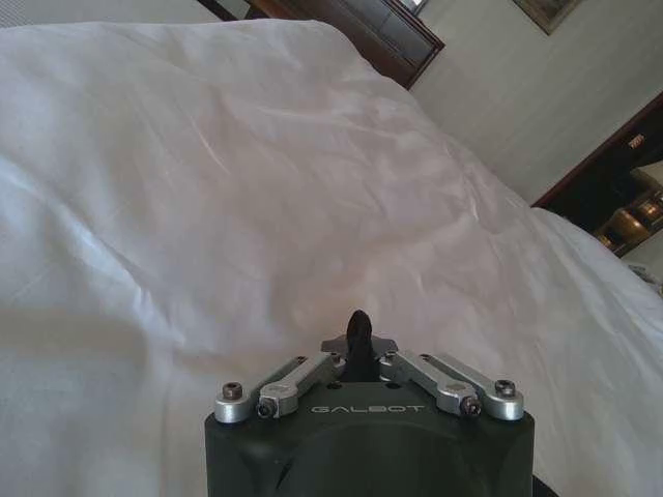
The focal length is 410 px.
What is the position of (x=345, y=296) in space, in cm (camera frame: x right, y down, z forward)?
(0.8, 2.8, 26.3)

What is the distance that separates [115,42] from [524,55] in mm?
3459

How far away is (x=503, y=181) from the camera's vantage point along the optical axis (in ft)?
11.401

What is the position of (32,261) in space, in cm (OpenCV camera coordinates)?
(-9.3, 0.2, 12.5)

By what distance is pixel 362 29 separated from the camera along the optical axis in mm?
2639

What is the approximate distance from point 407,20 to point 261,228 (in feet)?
9.292

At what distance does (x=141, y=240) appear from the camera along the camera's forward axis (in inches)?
6.31

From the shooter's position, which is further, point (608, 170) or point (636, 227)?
point (608, 170)

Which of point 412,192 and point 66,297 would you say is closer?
point 66,297

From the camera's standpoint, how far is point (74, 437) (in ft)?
0.396

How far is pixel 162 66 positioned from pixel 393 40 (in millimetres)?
2750

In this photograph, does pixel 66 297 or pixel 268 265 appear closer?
pixel 66 297

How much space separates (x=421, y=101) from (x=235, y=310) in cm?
338.3

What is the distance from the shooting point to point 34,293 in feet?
0.401

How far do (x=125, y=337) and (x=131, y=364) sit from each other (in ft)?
0.033

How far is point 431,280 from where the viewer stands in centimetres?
34.9

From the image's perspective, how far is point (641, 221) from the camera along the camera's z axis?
2233mm

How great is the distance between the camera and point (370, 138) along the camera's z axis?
578mm

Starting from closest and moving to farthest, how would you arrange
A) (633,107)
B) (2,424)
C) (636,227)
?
1. (2,424)
2. (636,227)
3. (633,107)

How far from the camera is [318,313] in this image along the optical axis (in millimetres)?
235

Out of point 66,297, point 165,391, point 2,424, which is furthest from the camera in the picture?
point 165,391

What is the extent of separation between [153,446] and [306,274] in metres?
0.128

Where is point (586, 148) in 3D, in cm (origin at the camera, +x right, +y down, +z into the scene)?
(206.2, -85.6, 330.6)
